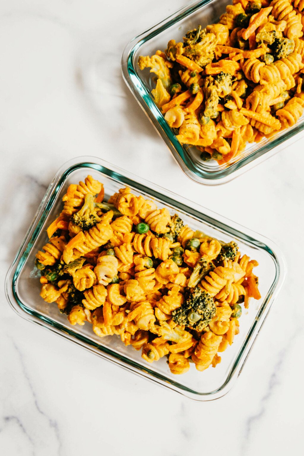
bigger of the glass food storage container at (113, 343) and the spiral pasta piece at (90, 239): The glass food storage container.
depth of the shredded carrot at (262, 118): 38.9 cm.
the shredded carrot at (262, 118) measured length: 3.3 cm.
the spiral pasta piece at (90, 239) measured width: 1.5 cm.
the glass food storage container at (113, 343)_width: 14.5 cm.
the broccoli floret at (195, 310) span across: 2.9 cm.
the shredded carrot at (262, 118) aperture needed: 0.8 cm.
